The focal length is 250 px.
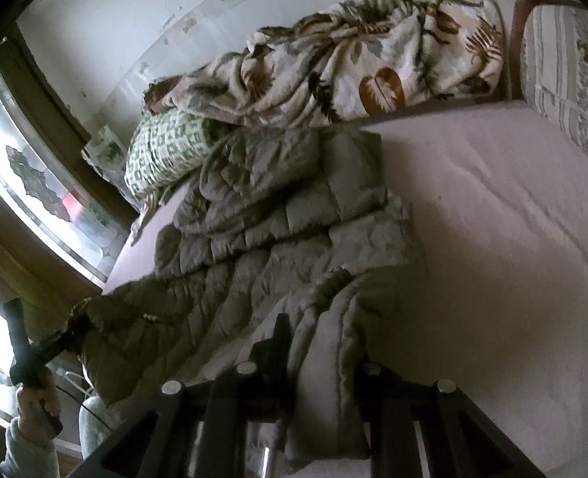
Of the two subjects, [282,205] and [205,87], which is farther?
[205,87]

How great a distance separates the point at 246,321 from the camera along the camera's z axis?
308mm

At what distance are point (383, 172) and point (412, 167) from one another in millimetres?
55

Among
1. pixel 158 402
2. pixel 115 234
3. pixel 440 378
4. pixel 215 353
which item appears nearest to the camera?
pixel 158 402

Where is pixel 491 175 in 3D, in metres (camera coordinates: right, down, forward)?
(0.313, -0.106, 0.298)

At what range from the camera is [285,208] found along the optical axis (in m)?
0.372

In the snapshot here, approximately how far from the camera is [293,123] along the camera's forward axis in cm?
61.5

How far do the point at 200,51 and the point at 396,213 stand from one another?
3.090ft

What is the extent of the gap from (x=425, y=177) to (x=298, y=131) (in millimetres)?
237

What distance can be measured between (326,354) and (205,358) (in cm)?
26.5

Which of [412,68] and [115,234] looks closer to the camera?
[412,68]

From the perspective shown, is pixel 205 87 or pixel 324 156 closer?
pixel 324 156

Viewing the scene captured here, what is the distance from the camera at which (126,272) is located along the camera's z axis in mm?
654

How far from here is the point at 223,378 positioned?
2.94 inches

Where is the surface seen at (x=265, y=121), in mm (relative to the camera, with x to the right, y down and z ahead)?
(-80, -317, 621)

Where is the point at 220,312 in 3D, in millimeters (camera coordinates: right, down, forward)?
(-104, 103, 329)

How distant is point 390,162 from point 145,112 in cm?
95.6

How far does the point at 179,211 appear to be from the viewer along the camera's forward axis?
0.475 m

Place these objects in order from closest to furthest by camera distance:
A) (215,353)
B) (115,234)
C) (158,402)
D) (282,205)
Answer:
(158,402), (215,353), (282,205), (115,234)

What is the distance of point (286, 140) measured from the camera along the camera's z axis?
1.402 ft

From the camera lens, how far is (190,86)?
23.93 inches

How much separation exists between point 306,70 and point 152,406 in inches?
27.33

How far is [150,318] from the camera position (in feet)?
1.096
